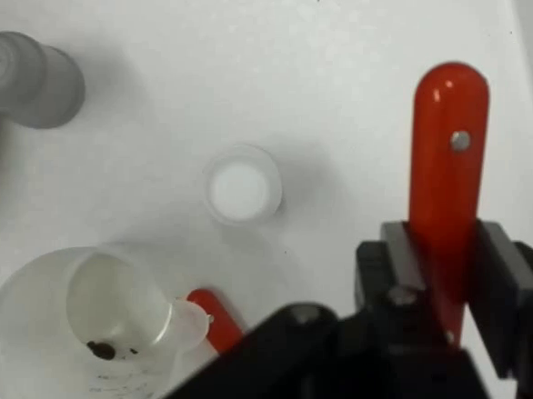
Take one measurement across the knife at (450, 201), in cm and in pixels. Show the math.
Actual size ≈ 1.7 cm
Edge pixels: (409, 198), (477, 203)
Size in the image = √((477 − 409)² + (203 − 198)²) = 68 px
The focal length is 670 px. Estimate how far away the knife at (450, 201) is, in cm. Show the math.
Depth = focal length × actual size / size in the image = 670 × 1.7 / 68 = 16.8 cm
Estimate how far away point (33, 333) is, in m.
0.277
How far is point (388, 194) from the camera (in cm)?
38.2
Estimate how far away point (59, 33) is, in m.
0.362
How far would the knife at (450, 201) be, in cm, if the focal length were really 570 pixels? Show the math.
Depth = focal length × actual size / size in the image = 570 × 1.7 / 68 = 14.2 cm
